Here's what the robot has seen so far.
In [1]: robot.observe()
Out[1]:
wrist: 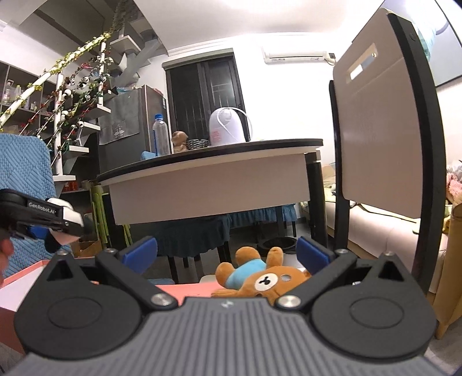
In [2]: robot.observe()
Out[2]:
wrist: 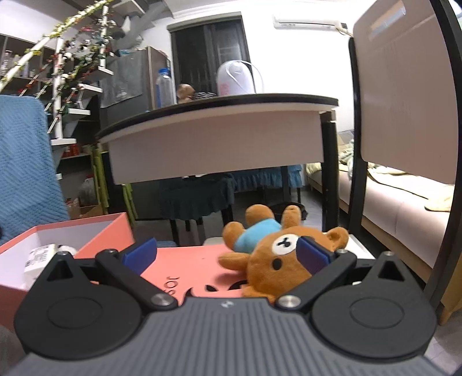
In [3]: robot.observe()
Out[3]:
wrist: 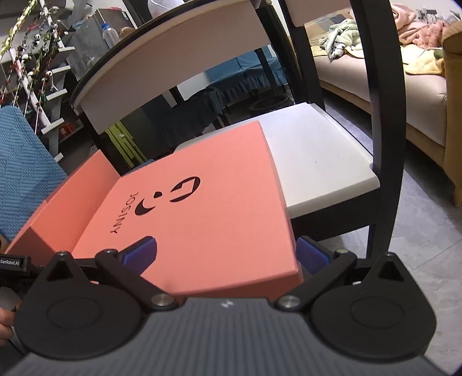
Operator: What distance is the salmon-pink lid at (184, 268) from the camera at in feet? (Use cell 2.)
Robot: 1.2 feet.
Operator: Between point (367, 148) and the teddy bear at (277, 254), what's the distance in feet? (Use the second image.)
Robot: 1.1 feet.
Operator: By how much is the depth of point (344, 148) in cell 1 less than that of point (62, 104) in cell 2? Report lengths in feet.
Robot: 2.1 feet.
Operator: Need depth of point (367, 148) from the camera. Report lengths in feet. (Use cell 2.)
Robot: 1.3 feet.
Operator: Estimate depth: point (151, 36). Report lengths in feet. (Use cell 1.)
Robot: 6.8 feet.
